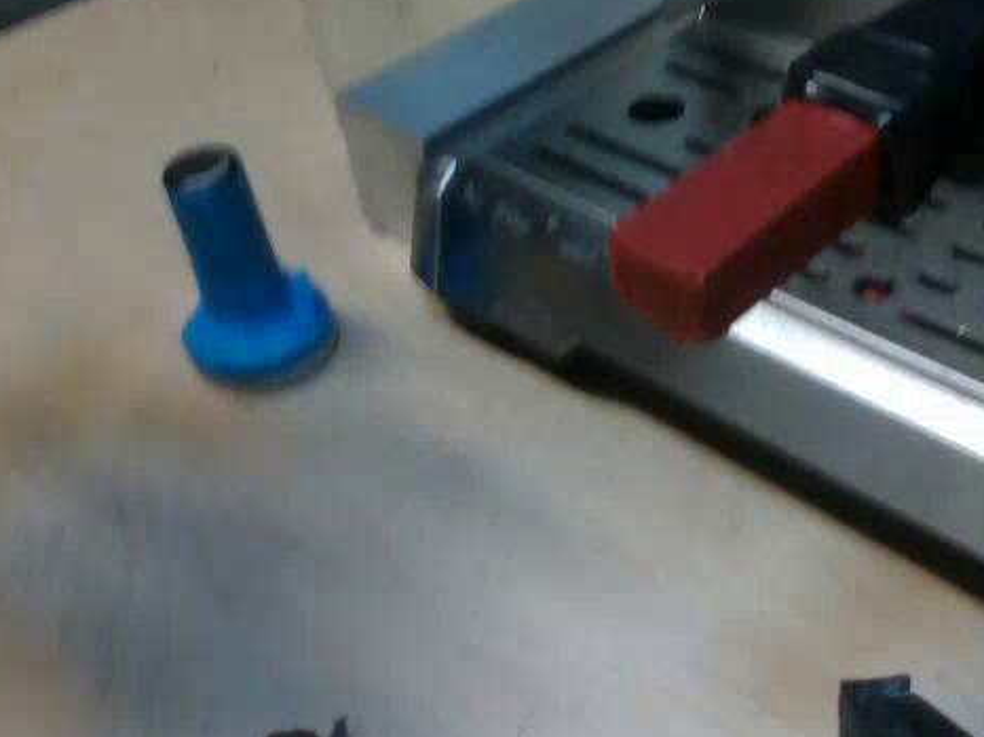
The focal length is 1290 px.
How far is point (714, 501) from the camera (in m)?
0.38
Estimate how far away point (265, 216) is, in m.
0.51
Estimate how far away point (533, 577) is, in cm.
36.2
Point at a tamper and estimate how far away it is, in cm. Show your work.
Position in the image: (239, 271)
Edges: (163, 173), (290, 380)
Apparent size = √((290 − 163)² + (380 − 173)²) = 243 px
Real size ≈ 7.4 cm
Depth = focal length × real size ÷ apparent size = 1290 × 7.4 ÷ 243 = 39.3 cm
